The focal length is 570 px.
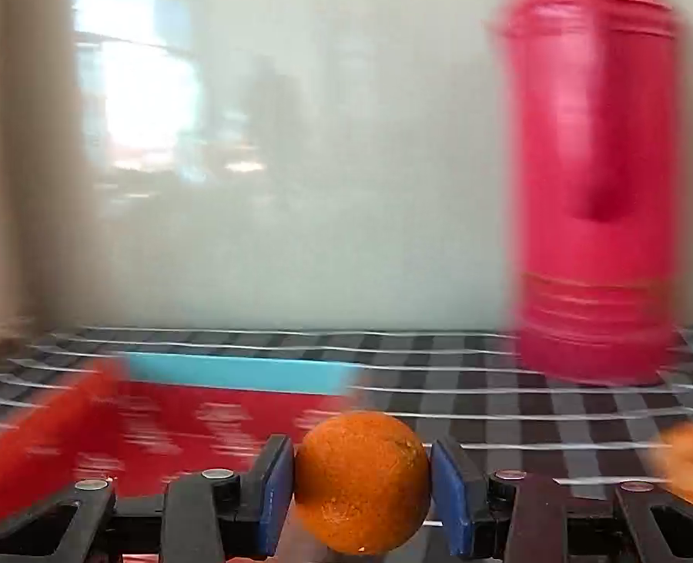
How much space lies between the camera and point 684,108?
0.459 m

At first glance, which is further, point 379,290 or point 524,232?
point 379,290

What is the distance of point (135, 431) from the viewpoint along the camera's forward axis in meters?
0.358

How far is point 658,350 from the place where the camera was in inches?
15.25

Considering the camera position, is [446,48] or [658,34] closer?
[658,34]

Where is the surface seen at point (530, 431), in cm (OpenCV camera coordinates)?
(11.4, 9.2, 33.5)

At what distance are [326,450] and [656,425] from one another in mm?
280

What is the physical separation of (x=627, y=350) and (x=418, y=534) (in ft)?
0.739

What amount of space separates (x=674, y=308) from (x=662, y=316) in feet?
0.067

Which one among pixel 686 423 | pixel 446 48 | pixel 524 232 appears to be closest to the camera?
pixel 686 423

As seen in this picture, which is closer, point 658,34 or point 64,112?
point 658,34

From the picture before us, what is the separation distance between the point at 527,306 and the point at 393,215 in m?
0.176

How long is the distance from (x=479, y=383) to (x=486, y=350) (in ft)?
0.214

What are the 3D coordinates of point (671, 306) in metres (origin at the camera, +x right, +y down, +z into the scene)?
(0.249, 0.017, 0.393)

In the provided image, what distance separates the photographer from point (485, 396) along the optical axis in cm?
38.9

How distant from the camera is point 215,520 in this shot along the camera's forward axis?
82mm

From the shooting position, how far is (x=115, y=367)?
35.5 cm

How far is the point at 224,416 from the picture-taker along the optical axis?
34.9 centimetres

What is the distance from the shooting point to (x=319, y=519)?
0.403ft

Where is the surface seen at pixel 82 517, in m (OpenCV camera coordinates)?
(-0.042, 0.037, 0.079)

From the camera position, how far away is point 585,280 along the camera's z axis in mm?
384

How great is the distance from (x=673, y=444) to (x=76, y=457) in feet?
1.116

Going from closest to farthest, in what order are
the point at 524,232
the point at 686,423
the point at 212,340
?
the point at 686,423, the point at 524,232, the point at 212,340
